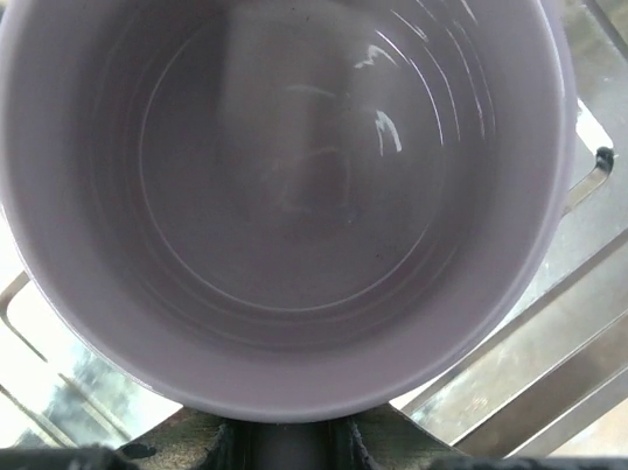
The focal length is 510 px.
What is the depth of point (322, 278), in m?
0.137
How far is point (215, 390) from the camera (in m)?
0.088
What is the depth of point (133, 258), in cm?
11.1
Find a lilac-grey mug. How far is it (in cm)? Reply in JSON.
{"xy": [281, 162], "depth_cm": 14.4}
